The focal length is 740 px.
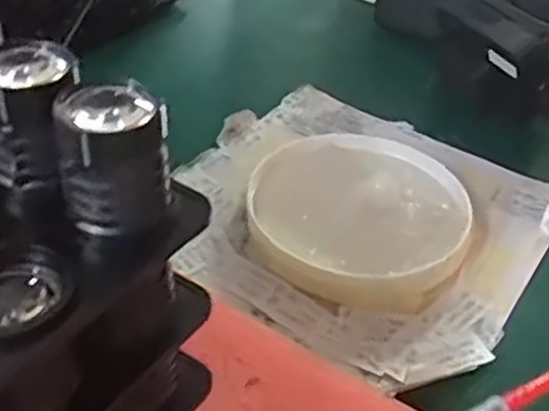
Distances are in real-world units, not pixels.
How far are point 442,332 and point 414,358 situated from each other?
24 millimetres

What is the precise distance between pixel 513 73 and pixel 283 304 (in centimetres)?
21.7

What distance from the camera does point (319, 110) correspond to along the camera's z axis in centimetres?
49.3

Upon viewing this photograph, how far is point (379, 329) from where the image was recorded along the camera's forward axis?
0.348m

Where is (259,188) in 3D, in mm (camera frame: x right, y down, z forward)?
(-8, -9, 396)

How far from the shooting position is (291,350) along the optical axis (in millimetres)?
329

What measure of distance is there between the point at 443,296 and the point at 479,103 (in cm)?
17.1

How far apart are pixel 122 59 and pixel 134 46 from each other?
0.016 m

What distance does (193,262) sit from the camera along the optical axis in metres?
0.376

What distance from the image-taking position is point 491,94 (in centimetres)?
47.0

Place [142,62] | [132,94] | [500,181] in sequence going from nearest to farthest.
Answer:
1. [132,94]
2. [500,181]
3. [142,62]

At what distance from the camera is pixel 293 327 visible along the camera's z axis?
0.348 metres

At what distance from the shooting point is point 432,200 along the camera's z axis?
405 millimetres

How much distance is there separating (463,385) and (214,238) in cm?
14.6

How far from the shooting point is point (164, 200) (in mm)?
180

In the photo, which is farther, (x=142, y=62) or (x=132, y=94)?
(x=142, y=62)

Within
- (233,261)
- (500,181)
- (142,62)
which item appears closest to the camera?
(233,261)

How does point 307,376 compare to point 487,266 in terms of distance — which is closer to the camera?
point 307,376

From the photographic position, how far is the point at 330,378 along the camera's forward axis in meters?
0.318

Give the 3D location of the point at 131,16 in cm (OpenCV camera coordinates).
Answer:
(-11.4, -15.1, 59.2)

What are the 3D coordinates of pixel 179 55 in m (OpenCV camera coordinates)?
(-0.080, -0.128, 0.627)

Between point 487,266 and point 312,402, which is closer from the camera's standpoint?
point 312,402
